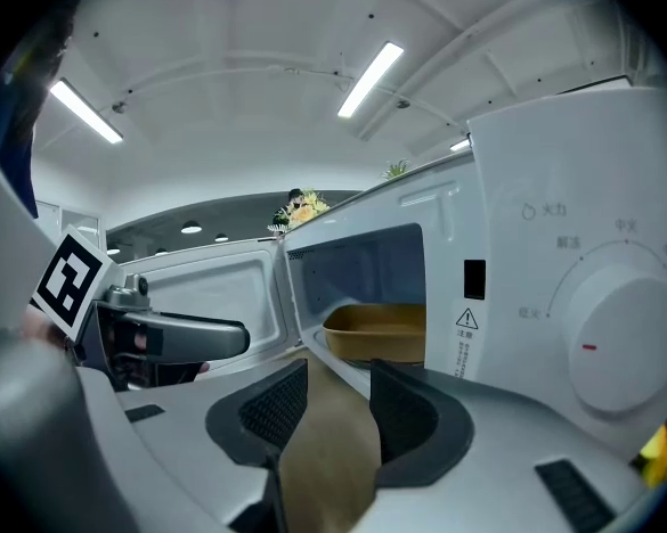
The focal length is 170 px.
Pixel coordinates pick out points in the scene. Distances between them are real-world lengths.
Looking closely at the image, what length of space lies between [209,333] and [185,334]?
18 millimetres

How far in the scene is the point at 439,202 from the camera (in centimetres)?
8.9

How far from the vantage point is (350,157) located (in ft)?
11.08

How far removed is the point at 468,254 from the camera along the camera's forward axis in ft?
0.26

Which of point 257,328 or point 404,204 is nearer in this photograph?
point 404,204

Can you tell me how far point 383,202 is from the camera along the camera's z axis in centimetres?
12.4

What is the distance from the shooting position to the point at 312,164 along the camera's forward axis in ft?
10.21

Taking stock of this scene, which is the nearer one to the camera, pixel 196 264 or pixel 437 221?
pixel 437 221

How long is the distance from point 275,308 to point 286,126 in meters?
3.70

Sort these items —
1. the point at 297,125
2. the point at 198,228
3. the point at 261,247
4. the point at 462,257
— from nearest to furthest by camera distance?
the point at 462,257
the point at 261,247
the point at 297,125
the point at 198,228

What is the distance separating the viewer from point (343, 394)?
22.0 cm

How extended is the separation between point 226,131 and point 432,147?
463.8 cm

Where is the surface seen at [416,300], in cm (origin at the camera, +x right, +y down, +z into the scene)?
(21.1, 8.4, 40.5)

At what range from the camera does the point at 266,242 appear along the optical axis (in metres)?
0.32

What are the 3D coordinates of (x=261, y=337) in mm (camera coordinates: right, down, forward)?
(-148, 144, 321)

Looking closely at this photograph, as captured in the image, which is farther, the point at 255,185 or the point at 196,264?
the point at 255,185

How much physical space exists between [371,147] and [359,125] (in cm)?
62.0

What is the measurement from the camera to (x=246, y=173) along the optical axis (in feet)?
8.80

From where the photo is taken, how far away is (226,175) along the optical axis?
100.22 inches

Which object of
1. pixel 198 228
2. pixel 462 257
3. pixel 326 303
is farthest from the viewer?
pixel 198 228

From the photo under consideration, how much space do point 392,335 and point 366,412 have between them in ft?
0.37

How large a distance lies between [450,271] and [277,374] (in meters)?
0.11

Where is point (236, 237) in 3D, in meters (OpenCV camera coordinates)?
(-2.089, -0.644, 3.447)
